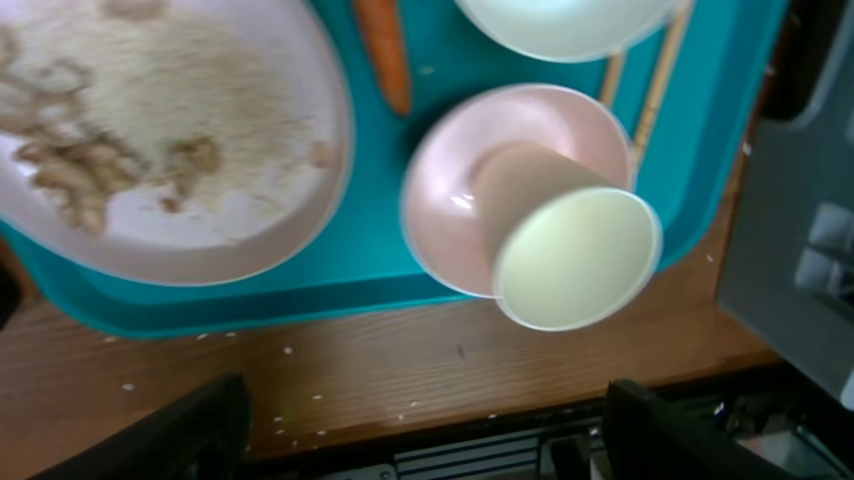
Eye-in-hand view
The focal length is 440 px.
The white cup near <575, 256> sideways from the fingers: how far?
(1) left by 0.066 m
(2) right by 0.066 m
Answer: (2)
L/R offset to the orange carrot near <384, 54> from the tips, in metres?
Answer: Left by 0.020 m
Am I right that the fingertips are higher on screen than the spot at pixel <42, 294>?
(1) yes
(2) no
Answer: (2)
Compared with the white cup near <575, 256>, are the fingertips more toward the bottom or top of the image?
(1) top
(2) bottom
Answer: (2)
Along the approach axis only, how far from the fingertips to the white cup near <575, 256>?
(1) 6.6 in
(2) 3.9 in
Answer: (2)
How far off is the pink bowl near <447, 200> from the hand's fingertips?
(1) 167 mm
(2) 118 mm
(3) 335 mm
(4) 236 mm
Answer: (1)
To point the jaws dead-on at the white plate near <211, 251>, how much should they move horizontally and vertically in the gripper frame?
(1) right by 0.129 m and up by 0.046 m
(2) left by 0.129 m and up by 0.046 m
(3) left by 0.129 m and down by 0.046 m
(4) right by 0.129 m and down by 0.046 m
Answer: (3)
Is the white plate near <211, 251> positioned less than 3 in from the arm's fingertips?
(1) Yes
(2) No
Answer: (2)
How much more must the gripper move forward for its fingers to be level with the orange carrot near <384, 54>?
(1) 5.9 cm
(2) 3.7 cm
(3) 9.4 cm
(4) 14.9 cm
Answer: (4)
